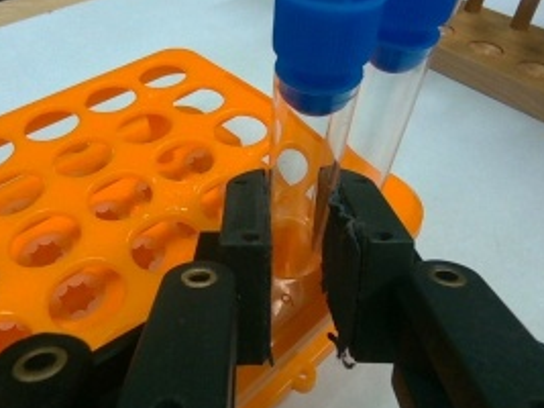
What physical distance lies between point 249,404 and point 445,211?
128 millimetres

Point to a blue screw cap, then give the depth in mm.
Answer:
(318, 103), 60 mm

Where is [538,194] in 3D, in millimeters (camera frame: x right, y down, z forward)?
(116, -4, 196)

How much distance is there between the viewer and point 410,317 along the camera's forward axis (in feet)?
0.23

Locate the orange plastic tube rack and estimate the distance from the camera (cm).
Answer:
(27, 245), 11.5 cm

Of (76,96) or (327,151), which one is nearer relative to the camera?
(327,151)

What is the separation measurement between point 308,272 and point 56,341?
0.05m

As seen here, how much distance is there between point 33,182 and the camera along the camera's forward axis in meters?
0.13

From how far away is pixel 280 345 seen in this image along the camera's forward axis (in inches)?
3.49

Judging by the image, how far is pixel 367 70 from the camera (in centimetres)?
7.5

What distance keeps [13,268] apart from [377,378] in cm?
11.0

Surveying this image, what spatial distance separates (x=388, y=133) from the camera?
0.272 ft

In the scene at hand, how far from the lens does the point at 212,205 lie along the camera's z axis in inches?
4.89

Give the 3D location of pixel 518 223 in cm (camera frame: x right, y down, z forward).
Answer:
(10.1, 0.8, 18.5)

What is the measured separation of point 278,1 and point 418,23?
26mm

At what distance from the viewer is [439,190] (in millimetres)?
197

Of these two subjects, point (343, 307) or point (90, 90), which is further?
point (90, 90)

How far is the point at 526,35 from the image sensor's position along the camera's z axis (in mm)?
264

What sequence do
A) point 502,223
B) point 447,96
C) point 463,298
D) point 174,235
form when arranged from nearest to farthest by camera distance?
point 463,298 → point 174,235 → point 502,223 → point 447,96
